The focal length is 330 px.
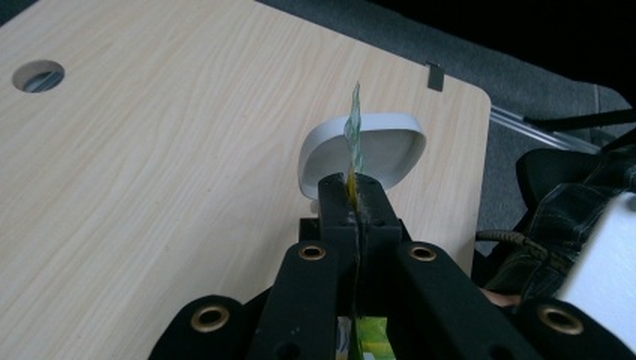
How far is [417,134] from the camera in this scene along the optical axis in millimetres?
187

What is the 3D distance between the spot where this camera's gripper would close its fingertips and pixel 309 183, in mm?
96

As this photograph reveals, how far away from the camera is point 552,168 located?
395mm

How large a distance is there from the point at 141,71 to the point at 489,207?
1148 millimetres

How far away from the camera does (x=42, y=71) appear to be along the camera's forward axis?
370mm

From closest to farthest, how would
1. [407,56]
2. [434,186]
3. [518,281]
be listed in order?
1. [518,281]
2. [434,186]
3. [407,56]

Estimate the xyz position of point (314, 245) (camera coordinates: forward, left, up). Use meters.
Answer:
(0.076, 0.001, -0.015)

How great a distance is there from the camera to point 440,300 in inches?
2.28

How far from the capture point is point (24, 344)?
24.9cm

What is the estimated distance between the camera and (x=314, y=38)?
45.9 cm

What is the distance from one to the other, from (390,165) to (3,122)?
38.8 cm

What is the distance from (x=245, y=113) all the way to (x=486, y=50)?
1563 millimetres

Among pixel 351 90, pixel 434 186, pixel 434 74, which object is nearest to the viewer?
pixel 434 186

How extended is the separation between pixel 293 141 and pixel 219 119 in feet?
0.288

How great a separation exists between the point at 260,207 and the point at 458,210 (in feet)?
0.723

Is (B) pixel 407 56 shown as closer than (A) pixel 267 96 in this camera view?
No

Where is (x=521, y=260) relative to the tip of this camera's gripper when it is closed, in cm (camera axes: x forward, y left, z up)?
(14.7, -15.4, -5.7)

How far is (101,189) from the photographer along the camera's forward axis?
0.313 metres

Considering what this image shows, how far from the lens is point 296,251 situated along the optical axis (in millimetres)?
73

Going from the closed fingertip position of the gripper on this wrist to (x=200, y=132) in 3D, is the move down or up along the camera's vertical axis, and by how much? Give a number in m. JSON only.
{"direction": "up", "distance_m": 0.060}

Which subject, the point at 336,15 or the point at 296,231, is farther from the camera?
the point at 336,15

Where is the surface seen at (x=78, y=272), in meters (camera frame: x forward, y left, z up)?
(0.277, 0.206, -0.079)

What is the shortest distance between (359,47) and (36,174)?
0.408 metres

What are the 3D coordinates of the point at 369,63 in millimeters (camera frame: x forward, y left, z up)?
(454, -72, 162)

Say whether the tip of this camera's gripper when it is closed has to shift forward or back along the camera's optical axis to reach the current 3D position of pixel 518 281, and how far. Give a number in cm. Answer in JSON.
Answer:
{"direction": "forward", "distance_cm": 13.8}

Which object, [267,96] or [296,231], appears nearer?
[296,231]

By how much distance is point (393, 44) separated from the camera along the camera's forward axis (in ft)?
4.765
